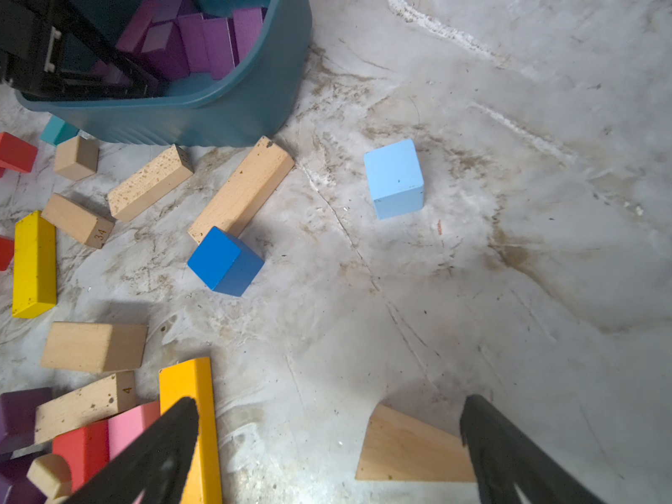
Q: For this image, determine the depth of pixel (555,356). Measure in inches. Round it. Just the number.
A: 6
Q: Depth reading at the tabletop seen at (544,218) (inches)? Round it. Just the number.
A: 6
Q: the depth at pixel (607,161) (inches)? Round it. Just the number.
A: 6
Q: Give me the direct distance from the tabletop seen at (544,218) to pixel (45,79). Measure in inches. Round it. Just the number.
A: 13
